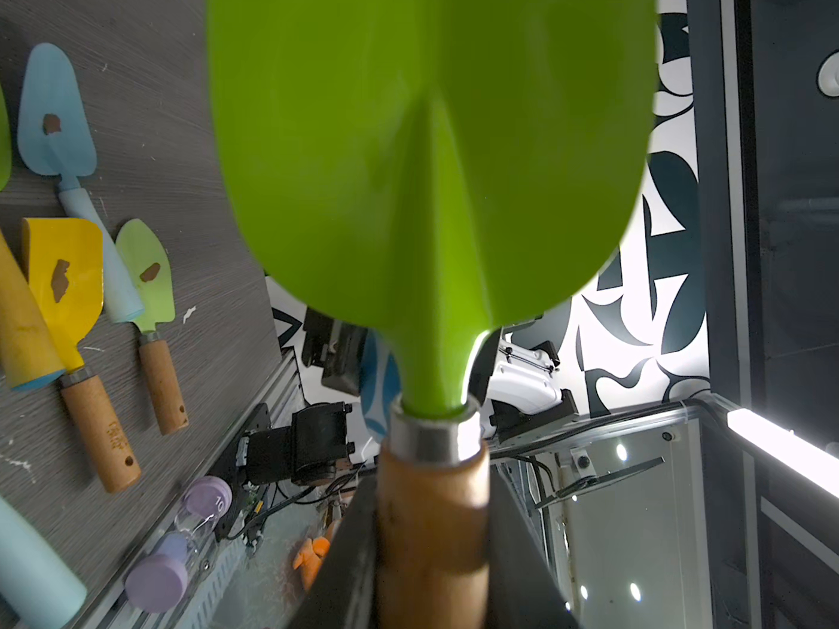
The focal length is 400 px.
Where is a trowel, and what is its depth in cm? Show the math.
Position in the image: (61, 241)
Edge pixels: (57, 218), (102, 483)
Apparent size = √((102 − 57)² + (483 − 218)²) = 269 px
Physical size ≈ 18.1 cm
Distance = focal length × physical size / apparent size = 400 × 18.1 / 269 = 26.9 cm
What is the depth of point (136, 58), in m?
0.439
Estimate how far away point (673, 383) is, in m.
0.938
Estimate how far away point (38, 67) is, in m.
0.283
